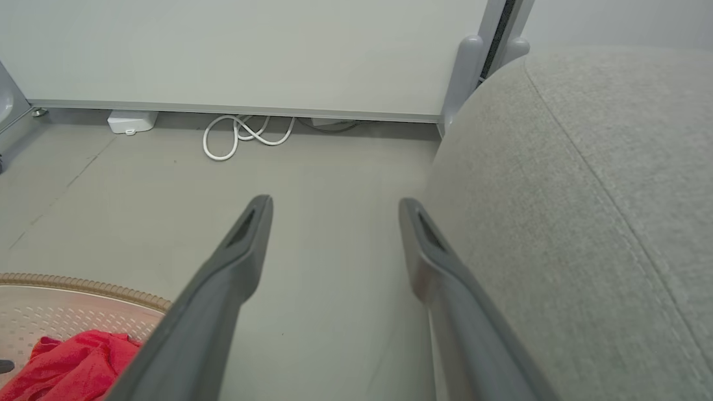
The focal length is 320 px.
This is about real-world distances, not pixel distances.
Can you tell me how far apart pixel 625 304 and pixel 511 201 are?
88 millimetres

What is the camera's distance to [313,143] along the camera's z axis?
0.704 meters

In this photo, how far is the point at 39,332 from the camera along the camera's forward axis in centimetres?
34.8

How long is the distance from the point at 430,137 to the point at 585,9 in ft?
1.144

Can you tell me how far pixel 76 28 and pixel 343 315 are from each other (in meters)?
0.699

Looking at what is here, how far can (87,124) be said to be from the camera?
708 millimetres

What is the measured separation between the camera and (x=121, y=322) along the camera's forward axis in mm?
331

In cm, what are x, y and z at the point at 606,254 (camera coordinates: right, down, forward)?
(11.3, 2.4, 14.8)

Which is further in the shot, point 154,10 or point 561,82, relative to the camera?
point 154,10

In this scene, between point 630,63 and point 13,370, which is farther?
point 13,370

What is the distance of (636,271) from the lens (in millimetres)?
136

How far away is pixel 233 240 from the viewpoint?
8.7 centimetres

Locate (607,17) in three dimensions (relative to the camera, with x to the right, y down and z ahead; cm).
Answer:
(41.1, -29.9, 51.3)

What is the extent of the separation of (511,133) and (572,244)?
10.0 cm

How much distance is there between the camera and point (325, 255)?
51.6 centimetres

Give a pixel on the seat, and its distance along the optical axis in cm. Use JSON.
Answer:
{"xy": [607, 217], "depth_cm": 15.6}

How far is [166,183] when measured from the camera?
23.48 inches

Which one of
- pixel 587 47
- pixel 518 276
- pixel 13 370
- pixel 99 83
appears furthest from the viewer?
pixel 99 83
